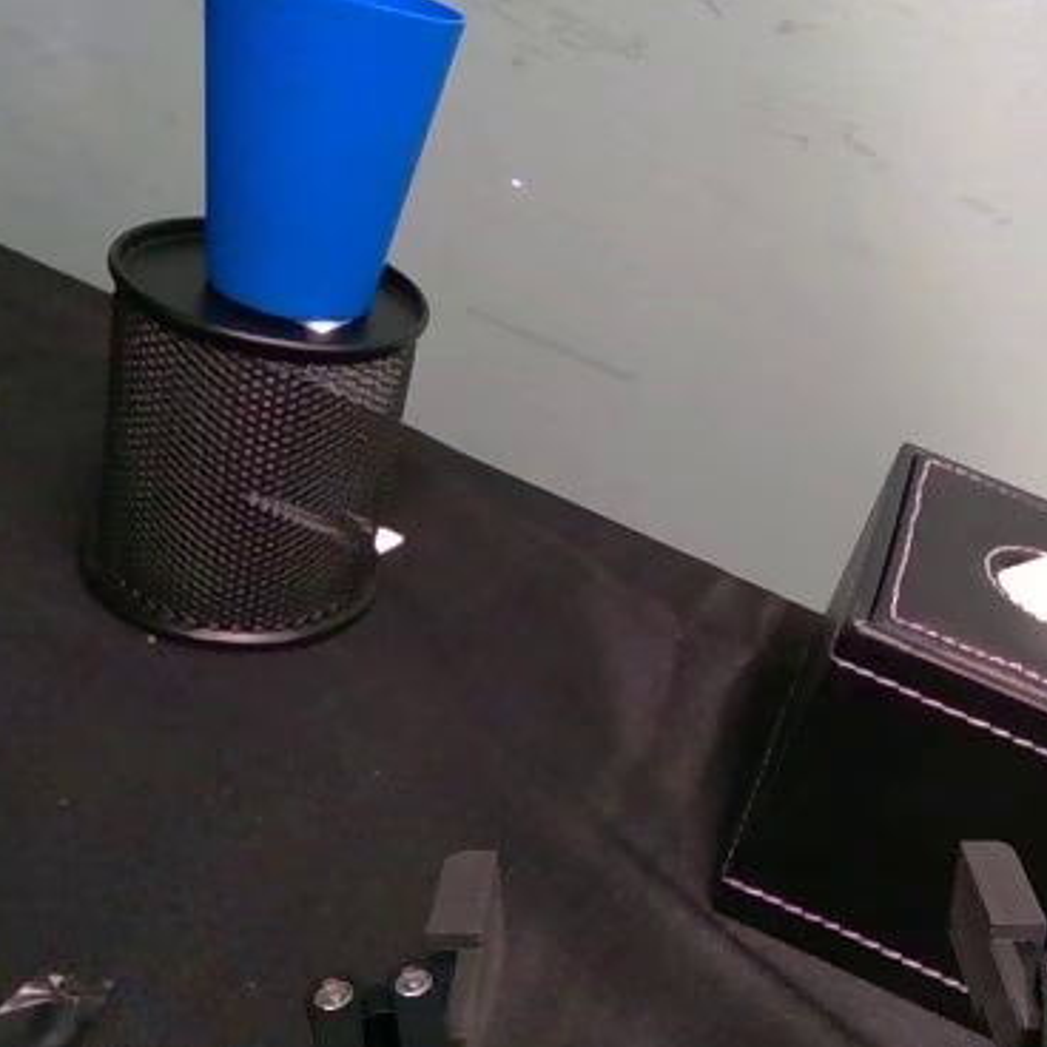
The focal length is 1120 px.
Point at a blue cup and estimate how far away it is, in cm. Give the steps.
Pixel: (328, 58)
Endpoints: (206, 108), (411, 175)
Size in pixels = sqrt((411 - 206)**2 + (175 - 108)**2) = 216 px
Actual size ~ 5.1 cm
Distance = focal length * actual size / size in pixels = 1120 * 5.1 / 216 = 26.4 cm
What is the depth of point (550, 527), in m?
0.429
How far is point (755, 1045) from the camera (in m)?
0.256
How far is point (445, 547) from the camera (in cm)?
39.6
